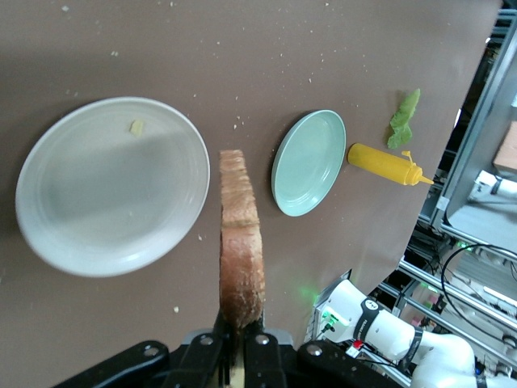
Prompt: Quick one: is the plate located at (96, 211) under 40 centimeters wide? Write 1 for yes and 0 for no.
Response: 1

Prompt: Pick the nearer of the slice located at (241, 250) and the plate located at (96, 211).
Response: The slice

